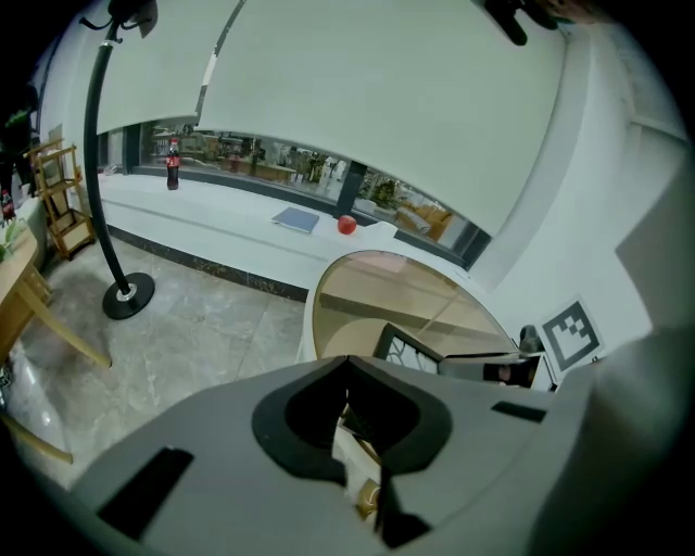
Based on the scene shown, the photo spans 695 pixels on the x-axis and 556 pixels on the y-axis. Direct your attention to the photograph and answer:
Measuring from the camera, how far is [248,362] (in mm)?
492

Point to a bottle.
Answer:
(172,169)

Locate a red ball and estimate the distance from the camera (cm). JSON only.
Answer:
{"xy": [345, 226], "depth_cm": 64.7}

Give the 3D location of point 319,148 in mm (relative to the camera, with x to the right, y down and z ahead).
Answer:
(-115, -525, 560)

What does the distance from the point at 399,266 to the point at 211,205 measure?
2.453 ft

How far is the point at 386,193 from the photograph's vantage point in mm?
1000

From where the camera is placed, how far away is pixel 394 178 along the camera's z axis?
0.641 meters

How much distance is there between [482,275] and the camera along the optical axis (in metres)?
0.869

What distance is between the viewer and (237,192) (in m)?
0.671

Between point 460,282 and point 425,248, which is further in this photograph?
point 425,248

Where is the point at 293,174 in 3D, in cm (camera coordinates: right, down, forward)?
(-31.1, -59.3, 82.6)

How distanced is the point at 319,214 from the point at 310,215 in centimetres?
8.7

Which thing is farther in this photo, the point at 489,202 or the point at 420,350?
the point at 489,202

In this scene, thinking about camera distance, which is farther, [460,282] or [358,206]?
[358,206]

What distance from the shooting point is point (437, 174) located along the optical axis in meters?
0.611

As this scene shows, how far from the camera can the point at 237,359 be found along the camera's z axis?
482 mm

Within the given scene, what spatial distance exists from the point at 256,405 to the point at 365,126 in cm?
80.0

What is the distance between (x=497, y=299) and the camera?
0.812 metres

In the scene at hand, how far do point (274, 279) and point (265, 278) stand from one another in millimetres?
44
